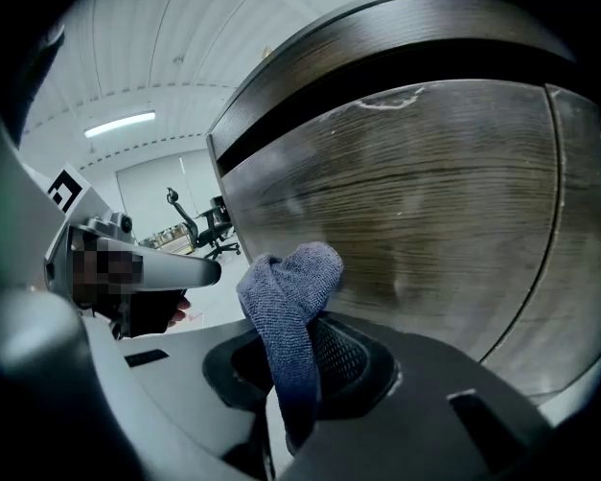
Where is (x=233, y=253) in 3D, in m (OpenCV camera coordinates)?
(-0.960, 0.186, 1.968)

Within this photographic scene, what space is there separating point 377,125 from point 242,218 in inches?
8.13

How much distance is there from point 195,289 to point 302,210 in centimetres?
161.7

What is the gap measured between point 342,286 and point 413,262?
0.263 ft

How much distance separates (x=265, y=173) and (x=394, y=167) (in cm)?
12.5

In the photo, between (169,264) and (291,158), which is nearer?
(169,264)

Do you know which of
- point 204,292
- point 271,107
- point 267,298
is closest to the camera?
point 267,298

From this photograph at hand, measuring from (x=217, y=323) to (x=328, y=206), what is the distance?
3.405 feet

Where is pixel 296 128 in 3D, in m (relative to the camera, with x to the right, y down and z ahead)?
(-0.004, -0.097, 0.108)

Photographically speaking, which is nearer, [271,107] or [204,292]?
[271,107]

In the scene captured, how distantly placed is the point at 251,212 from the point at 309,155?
115 mm

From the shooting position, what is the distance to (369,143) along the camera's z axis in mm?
84

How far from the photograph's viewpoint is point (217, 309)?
0.920m

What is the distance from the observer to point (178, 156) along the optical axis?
2.782 metres

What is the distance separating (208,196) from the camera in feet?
11.675

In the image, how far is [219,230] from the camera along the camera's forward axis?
5.659 ft

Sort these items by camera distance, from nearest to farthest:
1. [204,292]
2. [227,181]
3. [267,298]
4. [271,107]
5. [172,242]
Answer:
[267,298]
[271,107]
[227,181]
[204,292]
[172,242]

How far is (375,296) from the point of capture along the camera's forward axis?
0.136 meters

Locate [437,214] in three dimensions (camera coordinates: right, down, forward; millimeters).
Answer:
(94, -18, 76)

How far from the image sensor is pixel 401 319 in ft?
0.415

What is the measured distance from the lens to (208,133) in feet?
0.610

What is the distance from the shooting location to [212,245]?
1.872m
